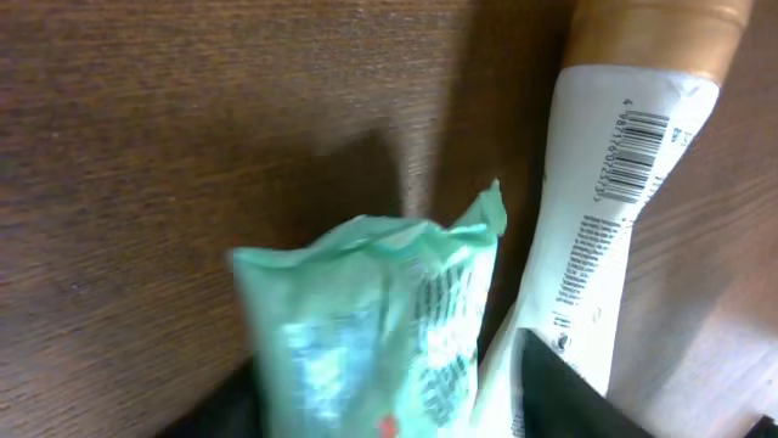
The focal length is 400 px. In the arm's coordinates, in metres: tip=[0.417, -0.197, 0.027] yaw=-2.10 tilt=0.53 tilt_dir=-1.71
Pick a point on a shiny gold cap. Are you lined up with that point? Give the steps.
Shiny gold cap: at (678, 35)
Going straight down, the gripper lands at: (385, 359)
Error right in the image ≈ 0.088 m
Error up in the image ≈ 0.079 m
Image right, in the arm's axes = (cos(yaw), sin(yaw)) = (cos(-2.10), sin(-2.10)) = (-0.505, -0.863)
Image up, in the arm's axes = (-sin(yaw), cos(yaw)) = (0.863, -0.505)
Move = error right × image right + error up × image up = 0.088 × (-0.505, -0.863) + 0.079 × (0.863, -0.505) = (0.024, -0.116) m
Target = tip + move = (0.417, -0.197) + (0.024, -0.116) = (0.441, -0.313) m
Distance to move = √(0.024² + (-0.116)²) = 0.118 m
Lined up (within 0.02 m)? 0.118 ≥ 0.02, so no
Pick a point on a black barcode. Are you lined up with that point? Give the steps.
Black barcode: at (641, 127)
Going straight down, the gripper lands at: (385, 359)
Error right in the image ≈ 0.082 m
Error up in the image ≈ 0.055 m
Image right, in the arm's axes = (cos(yaw), sin(yaw)) = (cos(-2.10), sin(-2.10)) = (-0.505, -0.863)
Image up, in the arm's axes = (-sin(yaw), cos(yaw)) = (0.863, -0.505)
Move = error right × image right + error up × image up = 0.082 × (-0.505, -0.863) + 0.055 × (0.863, -0.505) = (0.006, -0.099) m
Target = tip + move = (0.417, -0.197) + (0.006, -0.099) = (0.423, -0.296) m
Distance to move = √(0.006² + (-0.099)²) = 0.099 m
Lined up (within 0.02 m)? 0.099 ≥ 0.02, so no
